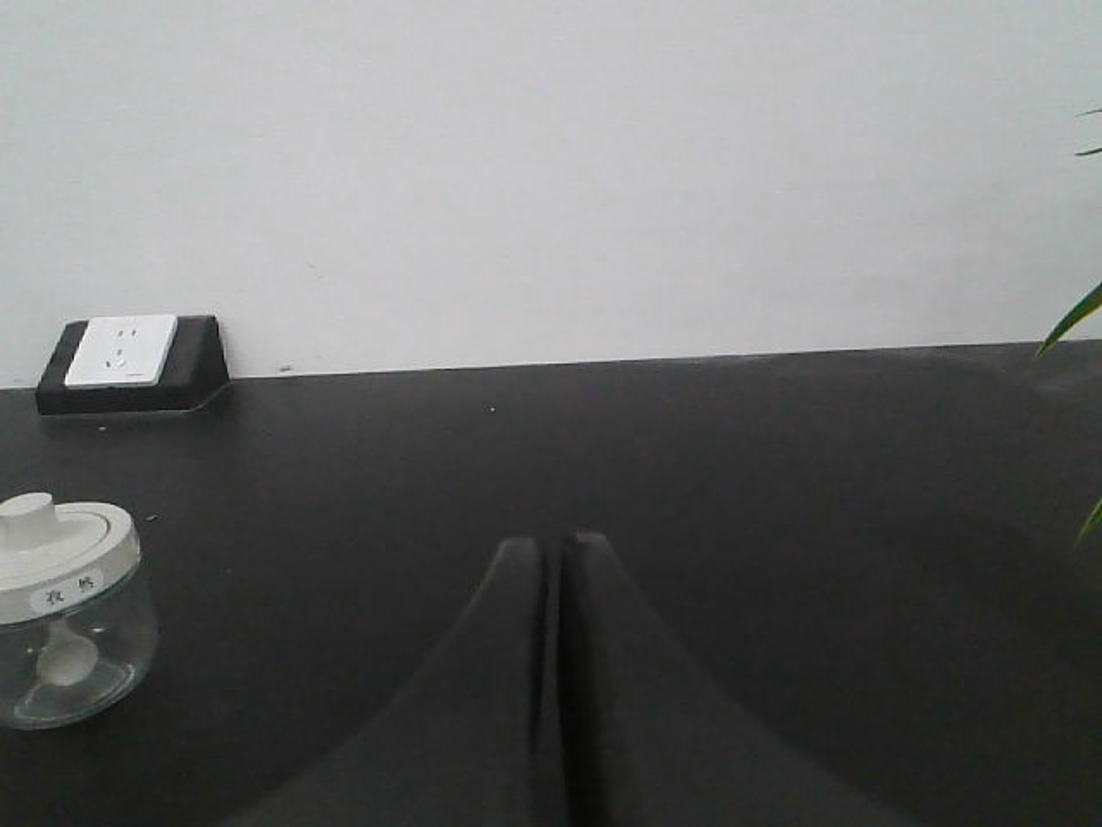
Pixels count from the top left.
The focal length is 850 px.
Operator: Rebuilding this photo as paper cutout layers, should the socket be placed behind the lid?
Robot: yes
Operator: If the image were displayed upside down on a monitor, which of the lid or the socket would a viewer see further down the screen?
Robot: the socket
